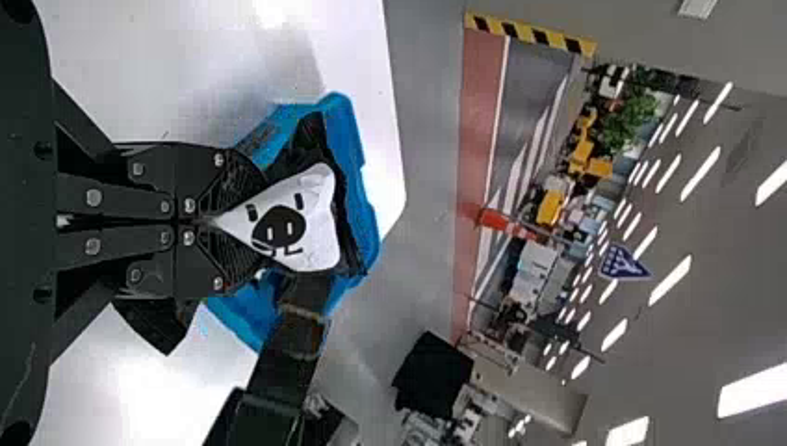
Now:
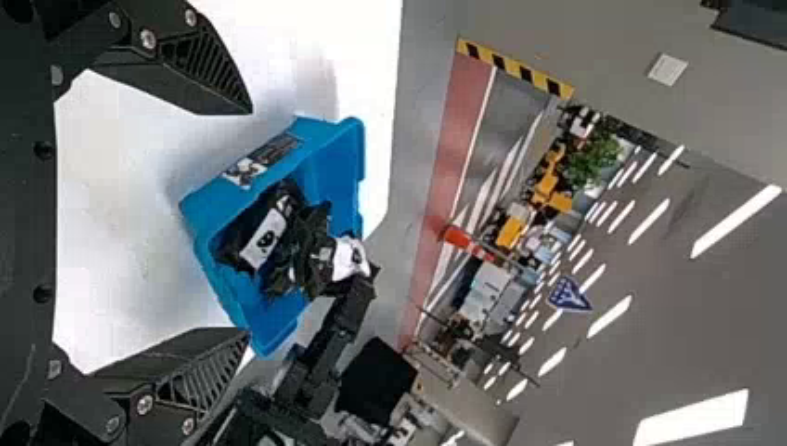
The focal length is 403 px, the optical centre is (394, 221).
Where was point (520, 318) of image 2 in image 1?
[573, 294]
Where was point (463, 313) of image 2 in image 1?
[513, 296]
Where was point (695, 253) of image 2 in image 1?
[760, 200]
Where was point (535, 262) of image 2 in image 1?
[581, 235]
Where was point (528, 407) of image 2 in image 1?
[593, 383]
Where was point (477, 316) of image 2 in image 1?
[529, 298]
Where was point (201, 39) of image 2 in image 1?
moved
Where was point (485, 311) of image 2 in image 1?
[536, 291]
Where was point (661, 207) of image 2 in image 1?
[713, 156]
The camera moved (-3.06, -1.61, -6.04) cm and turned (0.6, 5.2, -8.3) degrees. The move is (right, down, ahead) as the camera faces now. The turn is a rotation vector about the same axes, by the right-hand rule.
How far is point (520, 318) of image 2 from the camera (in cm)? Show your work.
Match in image 1: (573, 294)
Lens distortion: small
Corrected for the turn = (573, 294) rotated by (-0.6, -5.2, 8.3) degrees = (519, 318)
Disparity in x = 519 − 520 = -1 px, too small to triangulate
Depth ≈ 870.9 cm
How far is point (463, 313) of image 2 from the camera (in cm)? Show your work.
Match in image 1: (513, 296)
Lens distortion: small
Corrected for the turn = (513, 296) rotated by (-0.6, -5.2, 8.3) degrees = (462, 312)
Disparity in x = 462 − 463 = -1 px, too small to triangulate
Depth ≈ 851.6 cm
